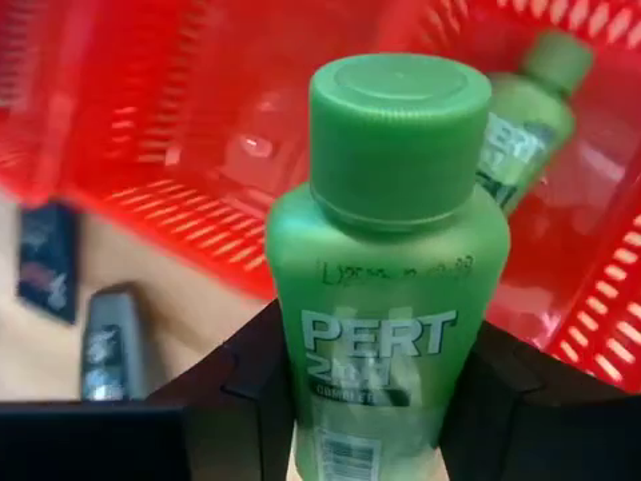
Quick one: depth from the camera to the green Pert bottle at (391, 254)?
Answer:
about 5.8 cm
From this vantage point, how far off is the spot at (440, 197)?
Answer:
about 5.6 cm
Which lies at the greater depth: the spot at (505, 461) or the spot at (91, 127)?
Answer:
the spot at (91, 127)
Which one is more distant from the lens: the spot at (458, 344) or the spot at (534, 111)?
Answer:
the spot at (534, 111)
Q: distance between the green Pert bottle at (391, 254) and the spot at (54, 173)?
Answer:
about 17.7 cm
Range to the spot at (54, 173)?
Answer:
about 18.3 cm
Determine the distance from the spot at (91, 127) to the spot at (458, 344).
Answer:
about 18.1 cm
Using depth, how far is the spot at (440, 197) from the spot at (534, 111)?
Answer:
about 12.1 cm
